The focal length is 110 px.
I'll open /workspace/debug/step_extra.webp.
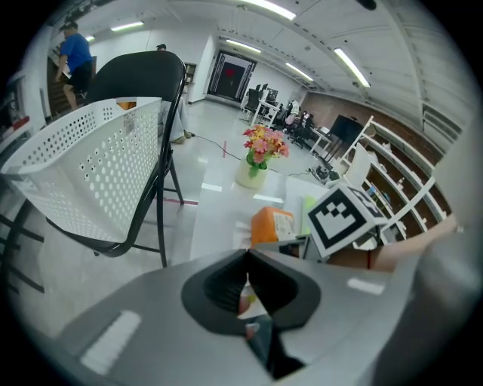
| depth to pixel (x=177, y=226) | 0.600 meters. |
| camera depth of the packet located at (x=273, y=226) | 0.213 meters. |
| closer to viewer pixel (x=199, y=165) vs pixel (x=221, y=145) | Pixel (x=199, y=165). |
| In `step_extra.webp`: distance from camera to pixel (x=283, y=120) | 2.995 meters. |
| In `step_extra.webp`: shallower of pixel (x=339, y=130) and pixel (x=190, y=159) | Pixel (x=190, y=159). |
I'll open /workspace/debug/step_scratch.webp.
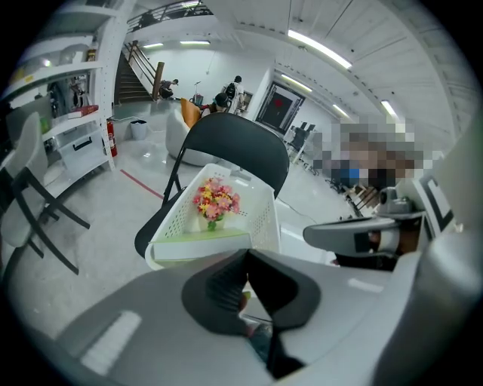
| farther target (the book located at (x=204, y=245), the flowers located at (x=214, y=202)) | The flowers. |
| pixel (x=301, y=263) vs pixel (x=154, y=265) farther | Pixel (x=154, y=265). |
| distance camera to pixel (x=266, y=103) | 4.966 meters. |
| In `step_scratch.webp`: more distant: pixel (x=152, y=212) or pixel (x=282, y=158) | Pixel (x=152, y=212). |
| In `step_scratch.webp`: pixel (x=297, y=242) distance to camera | 0.526 meters. |
